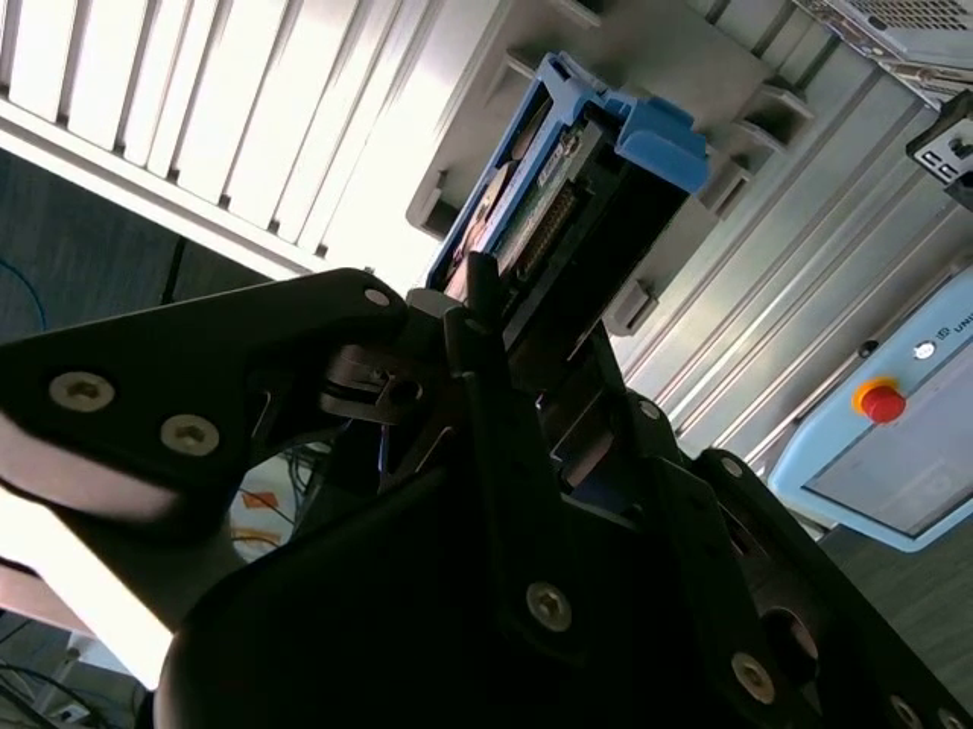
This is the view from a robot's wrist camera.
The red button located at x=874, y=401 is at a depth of 47 cm.
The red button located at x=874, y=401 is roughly 3 cm across.
